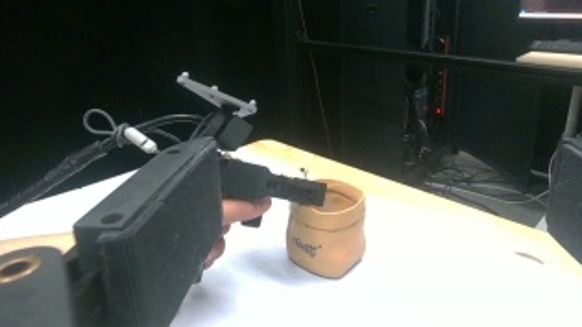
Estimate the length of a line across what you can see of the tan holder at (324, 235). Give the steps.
True size ≈ 7.4 cm
Edges: (289, 229), (363, 229)
Size in the image = 363 − 289 = 74 px
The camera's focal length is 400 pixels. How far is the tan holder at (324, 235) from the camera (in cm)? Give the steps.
Depth = focal length × true size / size in the image = 400 × 7.4 / 74 = 40.0 cm
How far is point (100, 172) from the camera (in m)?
1.212
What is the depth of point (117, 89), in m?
1.221
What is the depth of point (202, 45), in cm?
140.0
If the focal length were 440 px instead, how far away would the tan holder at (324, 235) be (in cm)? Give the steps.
Depth = focal length × true size / size in the image = 440 × 7.4 / 74 = 44.0 cm
